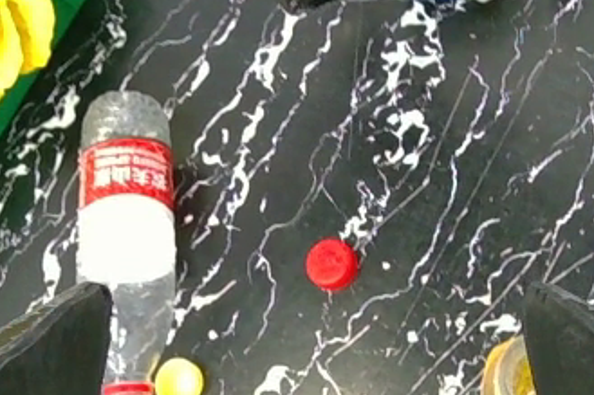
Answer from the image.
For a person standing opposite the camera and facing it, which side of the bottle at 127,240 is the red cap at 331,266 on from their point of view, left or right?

Left.

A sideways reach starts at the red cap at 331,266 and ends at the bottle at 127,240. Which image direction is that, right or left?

Left.

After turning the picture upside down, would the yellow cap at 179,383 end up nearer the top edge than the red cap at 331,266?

Yes.

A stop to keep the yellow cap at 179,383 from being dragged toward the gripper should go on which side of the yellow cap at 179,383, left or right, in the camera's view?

Right.

